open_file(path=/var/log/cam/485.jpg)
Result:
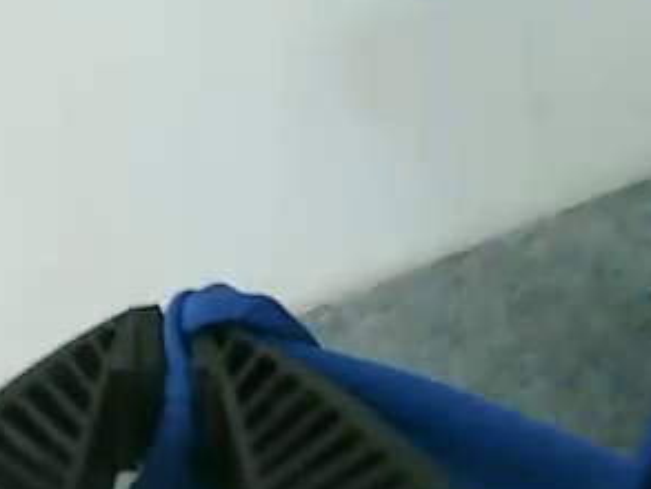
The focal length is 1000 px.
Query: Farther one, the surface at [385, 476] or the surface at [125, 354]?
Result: The surface at [125, 354].
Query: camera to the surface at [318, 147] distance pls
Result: 0.315 m.
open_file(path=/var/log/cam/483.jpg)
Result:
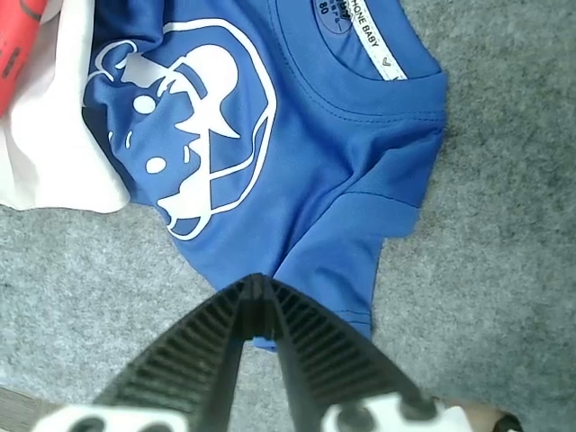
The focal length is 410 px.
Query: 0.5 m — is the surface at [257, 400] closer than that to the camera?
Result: Yes.
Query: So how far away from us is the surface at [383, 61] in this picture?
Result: 0.223 m.
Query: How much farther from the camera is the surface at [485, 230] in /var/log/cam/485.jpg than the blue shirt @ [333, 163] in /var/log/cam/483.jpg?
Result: 0.134 m.
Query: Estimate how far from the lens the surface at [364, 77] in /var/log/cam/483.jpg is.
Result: 0.226 m.
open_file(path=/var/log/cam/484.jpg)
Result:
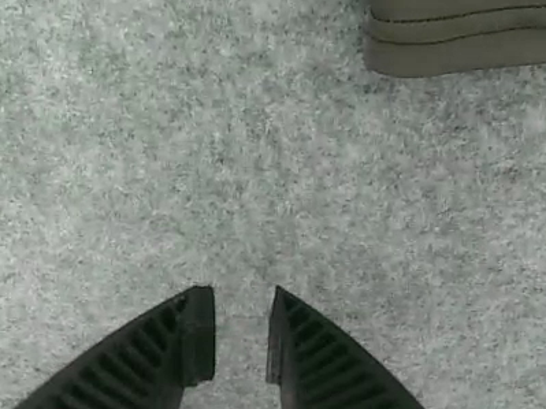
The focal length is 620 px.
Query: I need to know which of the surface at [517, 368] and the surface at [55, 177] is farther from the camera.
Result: The surface at [517, 368].
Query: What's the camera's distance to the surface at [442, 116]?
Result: 0.216 m.
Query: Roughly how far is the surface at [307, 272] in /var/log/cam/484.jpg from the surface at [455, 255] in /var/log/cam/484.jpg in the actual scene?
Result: 0.056 m.
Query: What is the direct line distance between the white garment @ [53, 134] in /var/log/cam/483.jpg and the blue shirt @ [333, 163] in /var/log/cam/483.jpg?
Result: 0.152 m.
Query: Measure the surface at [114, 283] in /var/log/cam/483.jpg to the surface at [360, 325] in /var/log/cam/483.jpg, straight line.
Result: 0.162 m.
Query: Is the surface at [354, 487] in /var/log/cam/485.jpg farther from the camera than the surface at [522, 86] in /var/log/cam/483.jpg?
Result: No.
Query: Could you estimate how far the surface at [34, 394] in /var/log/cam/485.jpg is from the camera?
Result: 0.111 m.
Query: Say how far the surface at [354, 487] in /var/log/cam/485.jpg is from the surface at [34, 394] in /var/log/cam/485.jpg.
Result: 0.038 m.
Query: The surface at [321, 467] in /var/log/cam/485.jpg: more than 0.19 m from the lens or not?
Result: No.
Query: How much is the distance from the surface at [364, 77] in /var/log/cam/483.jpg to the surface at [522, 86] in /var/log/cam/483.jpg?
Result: 0.084 m.
